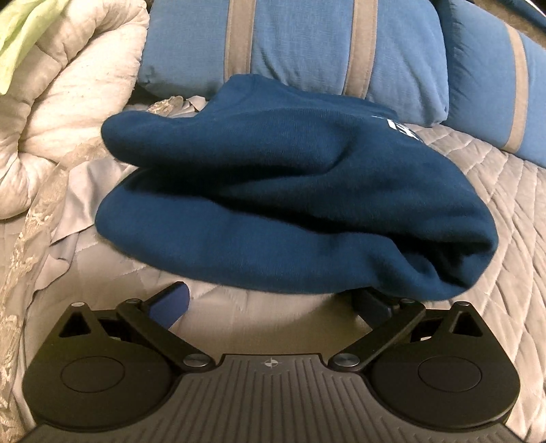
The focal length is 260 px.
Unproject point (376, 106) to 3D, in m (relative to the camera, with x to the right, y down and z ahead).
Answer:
(0.156, -0.179, 0.323)

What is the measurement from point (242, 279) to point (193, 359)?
7.6 cm

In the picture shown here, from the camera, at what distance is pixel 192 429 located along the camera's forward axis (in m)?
0.04

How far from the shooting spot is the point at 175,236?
13.9cm

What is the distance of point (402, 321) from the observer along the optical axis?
0.251 ft

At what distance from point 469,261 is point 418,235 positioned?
0.04 meters

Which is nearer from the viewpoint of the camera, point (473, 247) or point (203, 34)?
point (473, 247)

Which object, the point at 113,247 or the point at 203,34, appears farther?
the point at 203,34

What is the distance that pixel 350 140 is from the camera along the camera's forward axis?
0.11 meters

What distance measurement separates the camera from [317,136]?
109 millimetres

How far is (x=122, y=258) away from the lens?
0.15 meters

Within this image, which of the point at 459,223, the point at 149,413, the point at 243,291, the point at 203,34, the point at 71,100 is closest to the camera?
the point at 149,413

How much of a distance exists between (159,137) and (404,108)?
415 millimetres

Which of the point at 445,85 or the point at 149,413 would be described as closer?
the point at 149,413

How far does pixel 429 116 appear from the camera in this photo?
35.7 centimetres

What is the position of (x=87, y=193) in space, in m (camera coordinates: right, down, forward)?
(-0.170, -0.031, 0.188)

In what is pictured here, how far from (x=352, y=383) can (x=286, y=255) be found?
0.09 metres

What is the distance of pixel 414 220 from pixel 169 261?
0.444 ft

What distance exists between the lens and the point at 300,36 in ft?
1.03

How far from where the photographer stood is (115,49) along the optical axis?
9.77 inches

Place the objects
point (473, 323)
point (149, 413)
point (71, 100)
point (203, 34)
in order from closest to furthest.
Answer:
point (149, 413) < point (473, 323) < point (71, 100) < point (203, 34)

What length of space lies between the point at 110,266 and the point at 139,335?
10.4 cm

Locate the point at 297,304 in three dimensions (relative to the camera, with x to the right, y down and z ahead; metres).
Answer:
(0.015, 0.043, 0.137)
